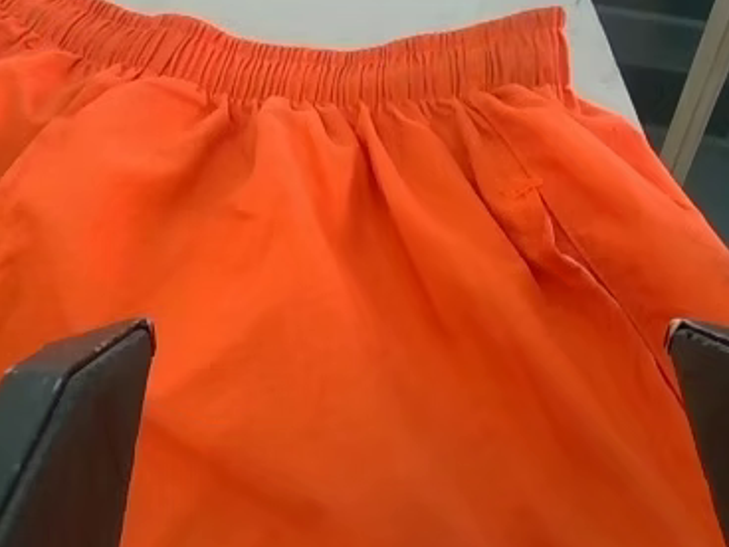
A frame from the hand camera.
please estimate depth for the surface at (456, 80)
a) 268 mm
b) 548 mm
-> a) 268 mm
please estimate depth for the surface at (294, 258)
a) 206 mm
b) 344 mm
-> a) 206 mm
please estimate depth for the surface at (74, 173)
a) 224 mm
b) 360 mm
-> a) 224 mm
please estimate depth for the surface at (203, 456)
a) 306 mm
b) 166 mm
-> b) 166 mm
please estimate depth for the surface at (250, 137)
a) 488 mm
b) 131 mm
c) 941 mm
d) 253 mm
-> d) 253 mm
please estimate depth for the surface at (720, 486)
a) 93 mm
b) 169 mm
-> a) 93 mm
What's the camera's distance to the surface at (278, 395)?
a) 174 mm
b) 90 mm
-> a) 174 mm
